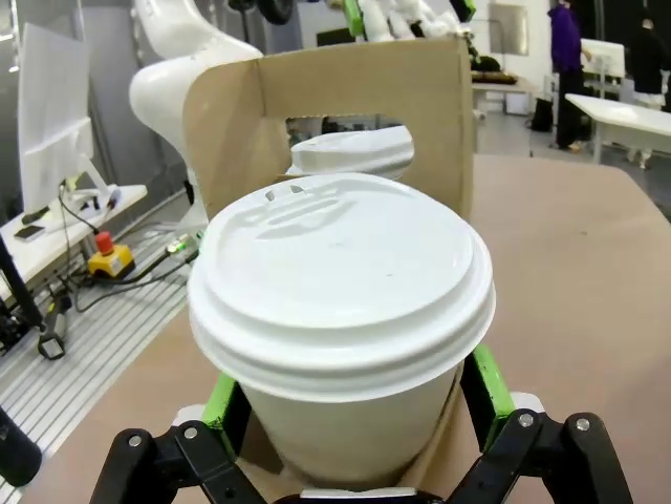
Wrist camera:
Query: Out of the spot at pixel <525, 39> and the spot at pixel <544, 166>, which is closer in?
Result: the spot at pixel <544, 166>
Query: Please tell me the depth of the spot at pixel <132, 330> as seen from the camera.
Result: 1.9ft
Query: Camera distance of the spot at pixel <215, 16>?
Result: 9.9ft
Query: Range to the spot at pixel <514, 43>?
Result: 15.4ft
